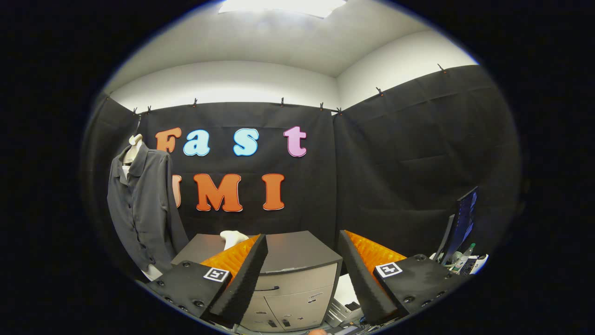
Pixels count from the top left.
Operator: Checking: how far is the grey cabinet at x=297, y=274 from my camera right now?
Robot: Roughly 376 millimetres from the viewpoint.
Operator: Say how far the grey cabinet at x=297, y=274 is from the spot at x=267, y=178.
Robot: Estimated: 929 millimetres.
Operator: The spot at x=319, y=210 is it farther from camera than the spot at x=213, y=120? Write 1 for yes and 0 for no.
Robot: 1
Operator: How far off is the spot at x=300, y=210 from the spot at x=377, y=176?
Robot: roughly 732 millimetres
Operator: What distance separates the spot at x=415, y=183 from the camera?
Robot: Estimated at 760 millimetres.
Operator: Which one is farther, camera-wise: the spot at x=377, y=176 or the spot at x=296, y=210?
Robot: The spot at x=296, y=210, it's more distant.
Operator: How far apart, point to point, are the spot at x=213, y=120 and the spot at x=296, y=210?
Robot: That's roughly 1164 millimetres.
